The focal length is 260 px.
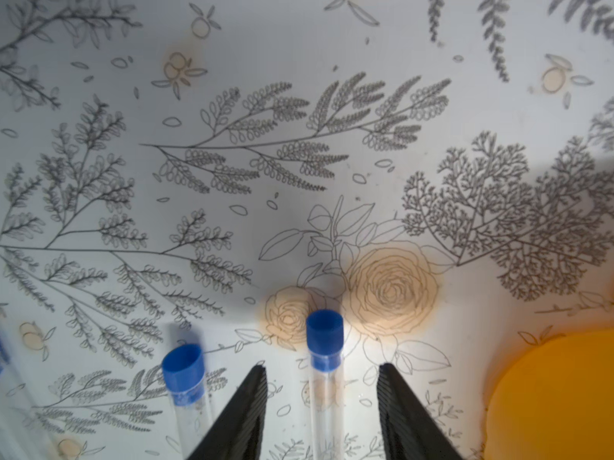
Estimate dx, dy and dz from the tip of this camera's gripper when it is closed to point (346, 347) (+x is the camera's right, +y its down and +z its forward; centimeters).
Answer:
(1.3, -0.1, 2.0)

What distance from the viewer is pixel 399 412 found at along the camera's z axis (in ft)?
0.232

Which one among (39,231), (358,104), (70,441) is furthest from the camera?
(70,441)

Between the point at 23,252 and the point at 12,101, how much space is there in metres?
0.055

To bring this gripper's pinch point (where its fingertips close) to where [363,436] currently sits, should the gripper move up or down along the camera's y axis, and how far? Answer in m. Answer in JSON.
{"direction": "down", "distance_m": 0.046}

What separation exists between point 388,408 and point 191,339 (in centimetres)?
8.7

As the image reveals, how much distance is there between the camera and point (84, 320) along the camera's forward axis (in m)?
0.120

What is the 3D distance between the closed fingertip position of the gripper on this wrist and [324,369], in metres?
0.009

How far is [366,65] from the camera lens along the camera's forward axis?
0.087 meters

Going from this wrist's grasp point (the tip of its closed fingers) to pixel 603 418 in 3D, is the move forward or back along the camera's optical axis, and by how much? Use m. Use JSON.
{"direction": "back", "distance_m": 0.021}

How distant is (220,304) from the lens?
114 millimetres

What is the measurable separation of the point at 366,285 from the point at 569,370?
7.7cm

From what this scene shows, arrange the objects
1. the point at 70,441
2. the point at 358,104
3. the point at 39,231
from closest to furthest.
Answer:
the point at 358,104
the point at 39,231
the point at 70,441

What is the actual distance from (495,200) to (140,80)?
0.444 feet

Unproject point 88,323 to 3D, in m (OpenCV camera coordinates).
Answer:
(-0.097, 0.039, 0.120)

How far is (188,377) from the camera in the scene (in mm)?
108

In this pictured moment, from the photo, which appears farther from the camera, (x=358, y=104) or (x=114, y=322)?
(x=114, y=322)

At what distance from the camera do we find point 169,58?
9.0 cm

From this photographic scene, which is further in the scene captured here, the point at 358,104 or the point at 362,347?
the point at 362,347

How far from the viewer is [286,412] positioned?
0.126 metres

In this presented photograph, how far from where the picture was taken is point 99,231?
10.8 cm

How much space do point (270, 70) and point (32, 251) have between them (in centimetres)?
11.9

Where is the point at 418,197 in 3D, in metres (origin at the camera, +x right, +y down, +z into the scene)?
(0.043, -0.012, 0.096)

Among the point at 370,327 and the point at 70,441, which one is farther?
the point at 70,441

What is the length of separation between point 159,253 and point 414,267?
10.5 cm

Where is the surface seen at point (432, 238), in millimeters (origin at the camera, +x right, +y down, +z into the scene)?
(50, 3, 100)

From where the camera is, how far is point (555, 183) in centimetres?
9.2
